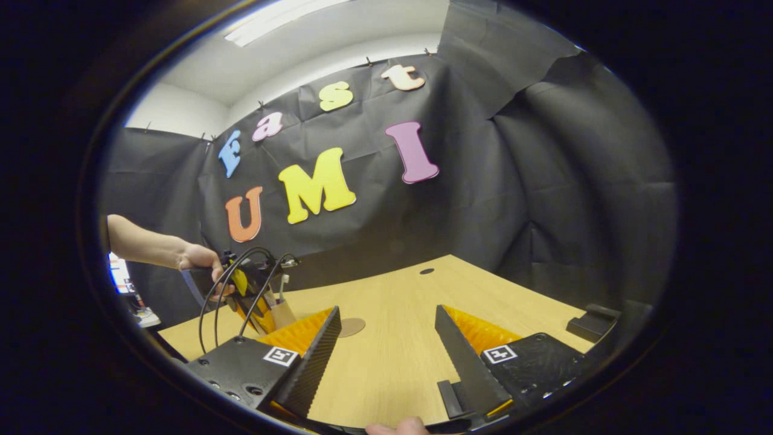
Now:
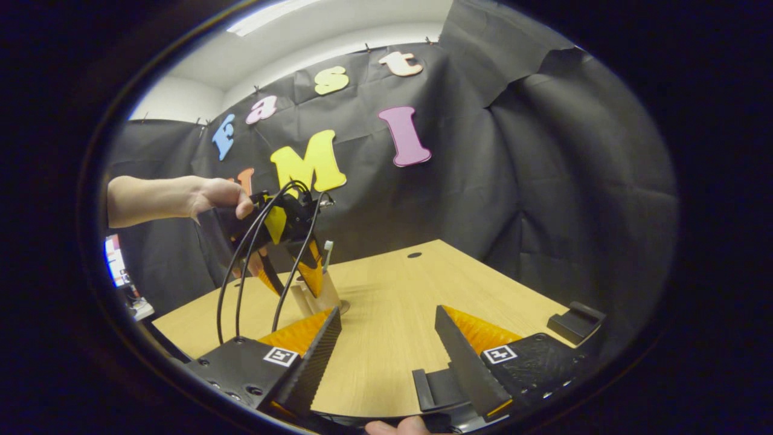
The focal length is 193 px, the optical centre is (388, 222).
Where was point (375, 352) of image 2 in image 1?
[395, 368]
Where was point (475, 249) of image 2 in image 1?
[487, 262]
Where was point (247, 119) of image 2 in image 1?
[254, 136]
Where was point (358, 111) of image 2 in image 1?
[364, 128]
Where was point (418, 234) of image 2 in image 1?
[429, 250]
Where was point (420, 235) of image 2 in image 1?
[432, 251]
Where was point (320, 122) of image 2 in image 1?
[327, 140]
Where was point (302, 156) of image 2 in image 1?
[310, 174]
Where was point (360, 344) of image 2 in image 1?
[379, 360]
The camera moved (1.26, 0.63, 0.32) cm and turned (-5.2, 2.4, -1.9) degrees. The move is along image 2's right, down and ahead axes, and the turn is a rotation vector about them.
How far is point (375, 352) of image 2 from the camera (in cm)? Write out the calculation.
Match in image 1: (395, 368)
Lens distortion: too large to triangulate
Depth ≈ 21.5 cm
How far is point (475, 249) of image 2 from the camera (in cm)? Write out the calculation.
Match in image 1: (487, 262)
Lens distortion: too large to triangulate
Depth ≈ 71.1 cm
